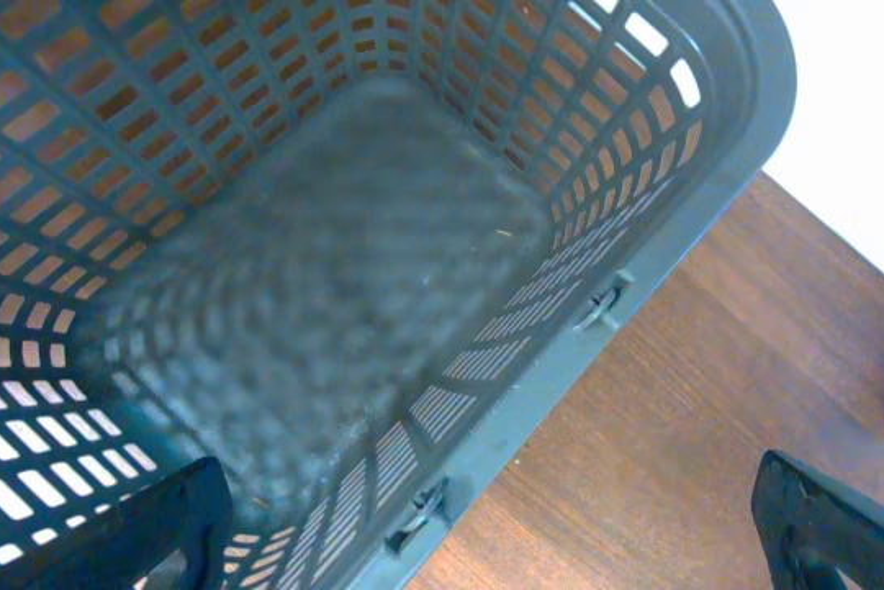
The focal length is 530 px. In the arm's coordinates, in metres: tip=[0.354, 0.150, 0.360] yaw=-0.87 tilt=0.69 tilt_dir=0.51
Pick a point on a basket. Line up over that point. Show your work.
Basket: pixel (339, 207)
Going straight down, the gripper lands at: (451, 451)
Error right in the picture ~ -0.083 m
Error up in the picture ~ 0.187 m
Picture right, in the arm's axes = (cos(yaw), sin(yaw)) = (cos(-0.87), sin(-0.87)) = (0.645, -0.764)
Picture up, in the arm's axes = (-sin(yaw), cos(yaw)) = (0.764, 0.645)
Move = error right * picture right + error up * picture up = -0.083 * (0.645, -0.764) + 0.187 * (0.764, 0.645) = (0.089, 0.184) m
Goal = tip + move = (0.354, 0.150) + (0.089, 0.184) = (0.443, 0.334) m
Length of the move = sqrt(0.089**2 + 0.184**2) = 0.204 m
Lined up before the move (within 0.02 m)? 0.204 >= 0.02, so no
